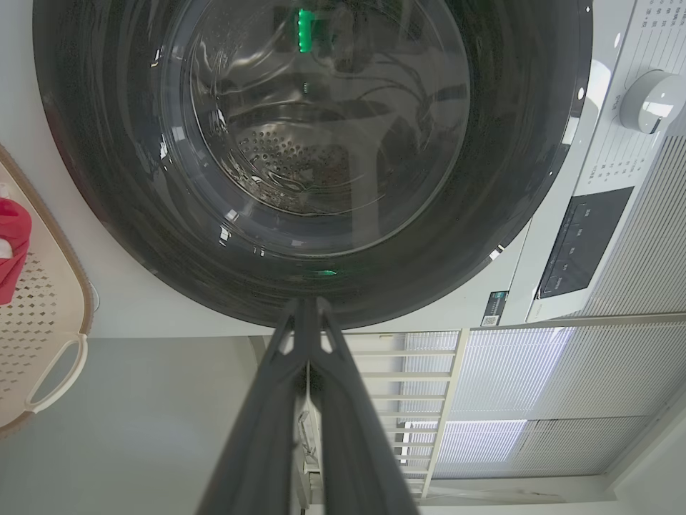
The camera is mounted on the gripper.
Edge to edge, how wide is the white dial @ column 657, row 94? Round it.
~2 in.
